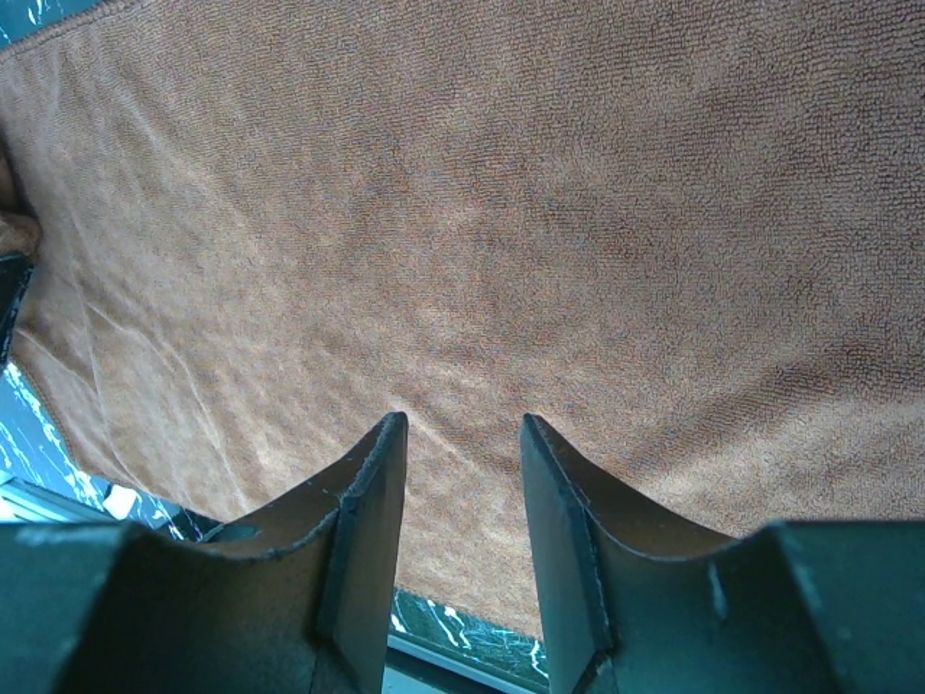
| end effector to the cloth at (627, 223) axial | 5 centimeters |
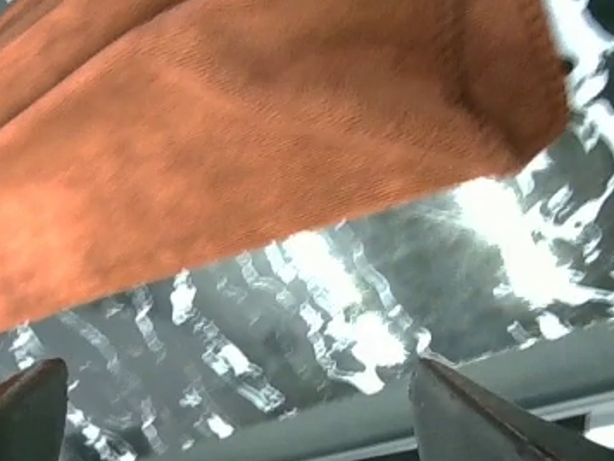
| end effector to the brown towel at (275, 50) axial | 13 centimeters |
